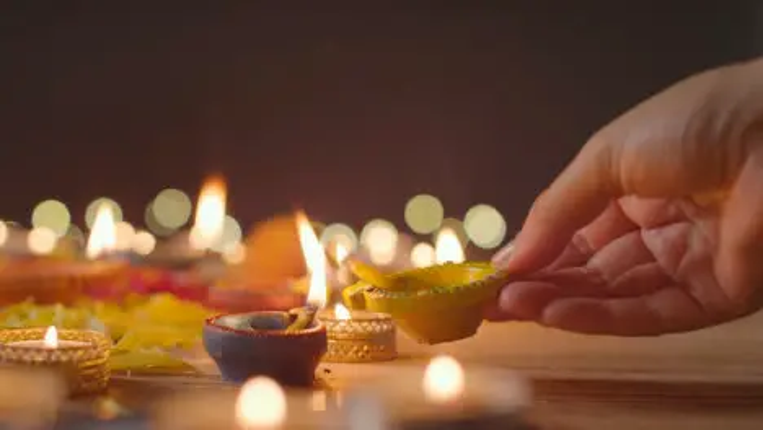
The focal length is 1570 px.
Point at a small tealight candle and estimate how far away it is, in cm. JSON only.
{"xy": [49, 342], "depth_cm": 72.2}
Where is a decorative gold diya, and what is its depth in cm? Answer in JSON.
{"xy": [431, 298], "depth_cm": 78.2}
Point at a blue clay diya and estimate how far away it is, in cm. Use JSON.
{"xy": [266, 346], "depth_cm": 71.3}
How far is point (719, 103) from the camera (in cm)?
87.8
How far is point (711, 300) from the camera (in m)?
0.937
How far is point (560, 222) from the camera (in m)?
0.911
